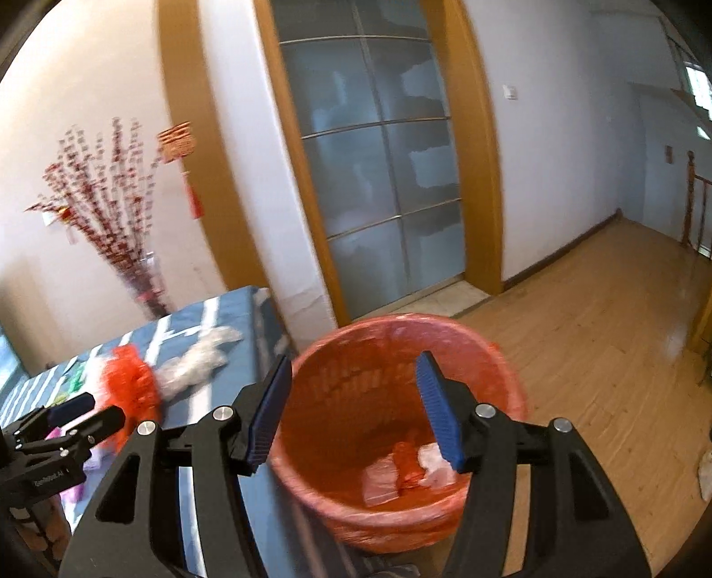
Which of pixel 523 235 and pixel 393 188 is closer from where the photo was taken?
pixel 393 188

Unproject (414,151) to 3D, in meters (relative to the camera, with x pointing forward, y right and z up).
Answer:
(1.319, 0.312, 0.730)

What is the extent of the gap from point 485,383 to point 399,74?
57.95 inches

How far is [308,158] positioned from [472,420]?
4.221 ft

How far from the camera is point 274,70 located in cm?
69.0

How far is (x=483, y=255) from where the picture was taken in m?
1.530

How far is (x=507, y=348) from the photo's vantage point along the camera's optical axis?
119.0 centimetres

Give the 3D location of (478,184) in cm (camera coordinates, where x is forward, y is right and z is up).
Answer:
(133.0, 67.0, 56.9)

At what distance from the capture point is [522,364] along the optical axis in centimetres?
108.0

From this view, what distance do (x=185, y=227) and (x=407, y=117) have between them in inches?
46.31

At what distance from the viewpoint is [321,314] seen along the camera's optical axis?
3.785 ft

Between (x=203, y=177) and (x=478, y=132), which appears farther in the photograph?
(x=478, y=132)

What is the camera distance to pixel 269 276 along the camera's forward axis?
1.000 metres

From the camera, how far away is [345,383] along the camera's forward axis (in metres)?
0.399

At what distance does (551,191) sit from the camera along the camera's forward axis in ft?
4.782

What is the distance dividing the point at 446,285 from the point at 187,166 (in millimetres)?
1600

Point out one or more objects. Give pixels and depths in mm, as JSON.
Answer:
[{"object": "basket", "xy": [337, 350], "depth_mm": 379}]

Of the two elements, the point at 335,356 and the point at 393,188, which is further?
the point at 393,188
